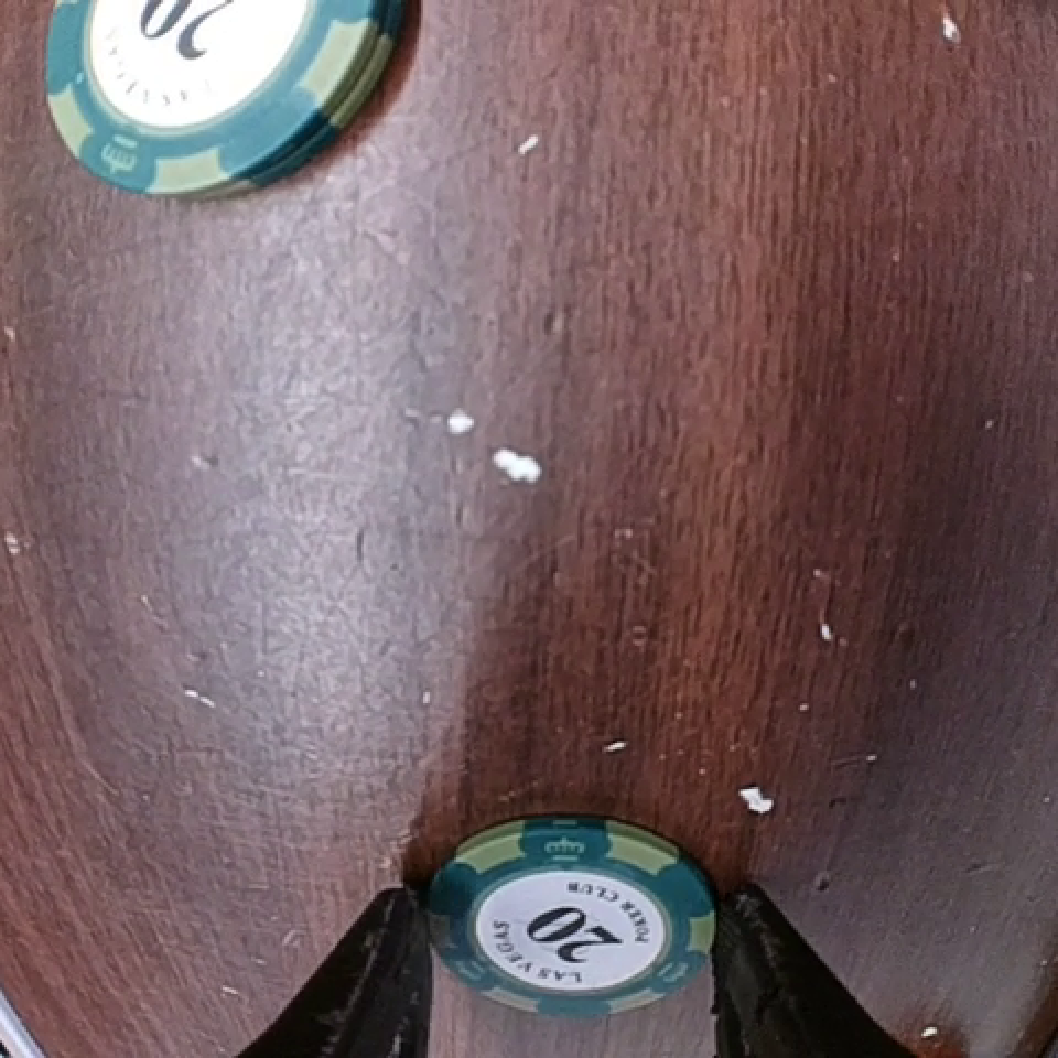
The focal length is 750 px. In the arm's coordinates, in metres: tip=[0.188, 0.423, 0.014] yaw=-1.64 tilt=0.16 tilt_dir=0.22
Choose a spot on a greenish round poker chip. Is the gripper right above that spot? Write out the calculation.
Greenish round poker chip: pixel (578, 915)
Going straight down, the gripper lands at: (569, 924)
Error right in the picture ≈ 0.001 m
Error up in the picture ≈ 0.004 m
Picture right, in the arm's axes = (cos(yaw), sin(yaw)) = (cos(-1.64), sin(-1.64)) = (-0.069, -0.998)
Picture up, in the arm's axes = (-sin(yaw), cos(yaw)) = (0.998, -0.069)
Move = error right × picture right + error up × picture up = 0.001 × (-0.069, -0.998) + 0.004 × (0.998, -0.069) = (0.004, -0.001) m
Goal = tip + move = (0.188, 0.423) + (0.004, -0.001) = (0.192, 0.422) m
Distance to move = √(0.004² + (-0.001)²) = 0.004 m
Lined up (within 0.02 m)? 0.004 < 0.02, so yes
